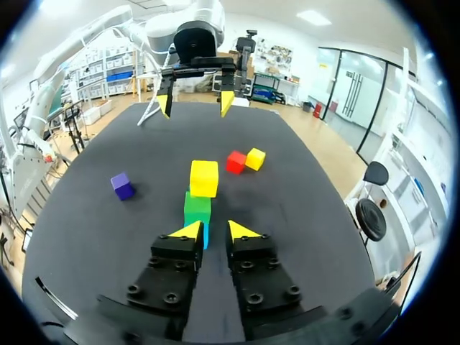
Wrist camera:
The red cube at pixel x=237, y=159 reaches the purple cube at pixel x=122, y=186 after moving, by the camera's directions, 18.7 cm to the left, 4.4 cm down and 8.6 cm back.
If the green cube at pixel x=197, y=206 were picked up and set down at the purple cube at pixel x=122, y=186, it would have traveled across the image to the left.
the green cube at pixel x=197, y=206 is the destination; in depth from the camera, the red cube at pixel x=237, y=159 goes closer
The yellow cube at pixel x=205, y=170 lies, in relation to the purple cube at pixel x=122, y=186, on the right side of it in the image.
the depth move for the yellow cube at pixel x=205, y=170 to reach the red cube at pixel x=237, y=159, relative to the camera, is farther
